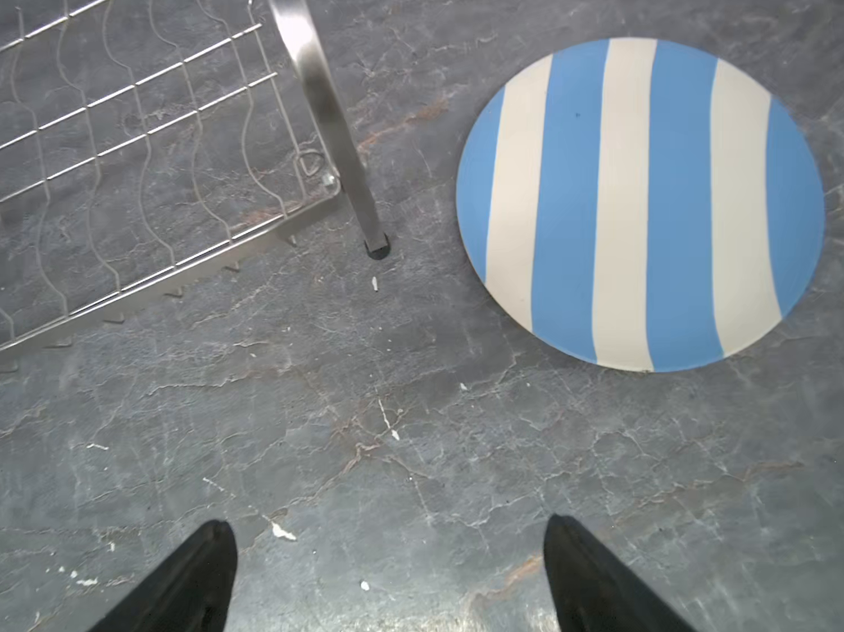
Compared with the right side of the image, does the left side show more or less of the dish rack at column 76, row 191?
more
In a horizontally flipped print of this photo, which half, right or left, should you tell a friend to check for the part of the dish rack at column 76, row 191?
right
